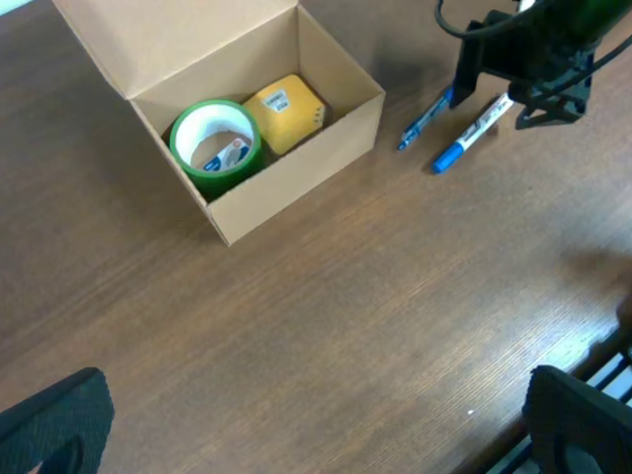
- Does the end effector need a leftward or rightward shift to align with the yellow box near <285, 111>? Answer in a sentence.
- With the gripper as reference, the yellow box near <285, 111> sits to the left.
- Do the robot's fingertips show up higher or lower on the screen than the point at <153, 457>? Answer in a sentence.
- The robot's fingertips are higher in the picture.
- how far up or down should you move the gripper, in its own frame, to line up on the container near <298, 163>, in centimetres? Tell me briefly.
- It's 3.7 centimetres down.
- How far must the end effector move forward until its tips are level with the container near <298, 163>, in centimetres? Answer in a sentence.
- Along the tool axis, the container near <298, 163> sits beyond the tool tip by 30.3 centimetres.
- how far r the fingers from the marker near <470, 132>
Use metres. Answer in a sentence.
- The gap from the gripper tips to the marker near <470, 132> is around 0.434 metres.
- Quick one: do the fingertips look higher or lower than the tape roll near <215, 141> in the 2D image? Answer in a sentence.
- The fingertips are lower in the 2D image.
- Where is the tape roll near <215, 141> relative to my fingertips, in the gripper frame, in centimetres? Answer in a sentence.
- It's 12.0 centimetres left, 4.1 centimetres down and 40.3 centimetres forward in the gripper's frame.
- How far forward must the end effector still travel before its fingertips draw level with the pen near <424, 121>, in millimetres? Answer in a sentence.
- Along where the gripper points, the separation between its tips and the pen near <424, 121> is 418 millimetres.
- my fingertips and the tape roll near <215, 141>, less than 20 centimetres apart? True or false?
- false
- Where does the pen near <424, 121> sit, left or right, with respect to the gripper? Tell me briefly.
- The pen near <424, 121> is positioned to the gripper's right.
